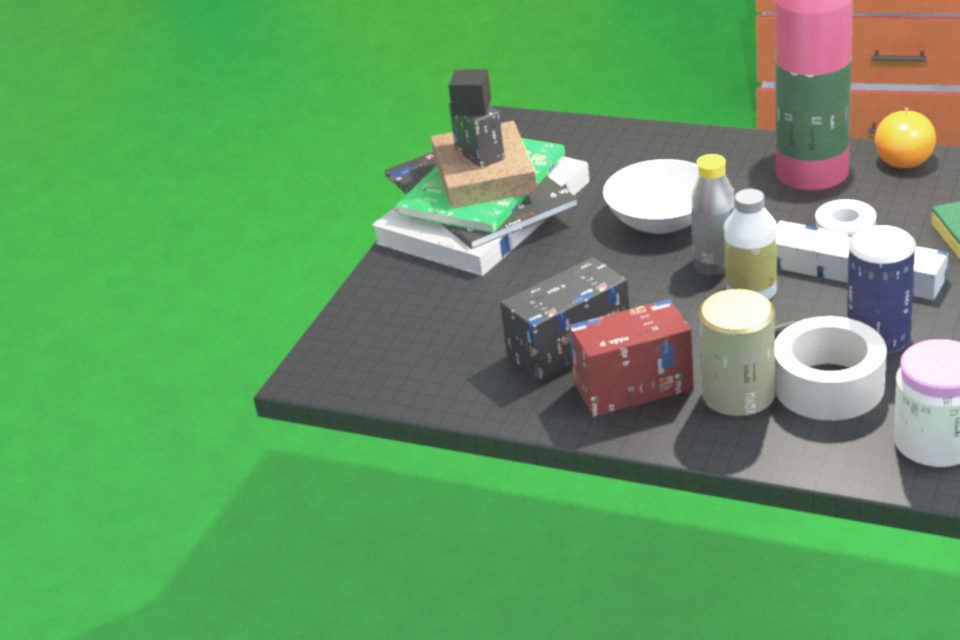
Comparing the box at pixel (x=488, y=179) with the spot at pixel (x=492, y=78), the object at greater depth is the spot at pixel (x=492, y=78).
Along the camera's viewing axis, the bowl at pixel (x=653, y=195) is 1.97 meters out.
Looking through the camera, the spot at pixel (x=782, y=222) is about 1.84 meters away.
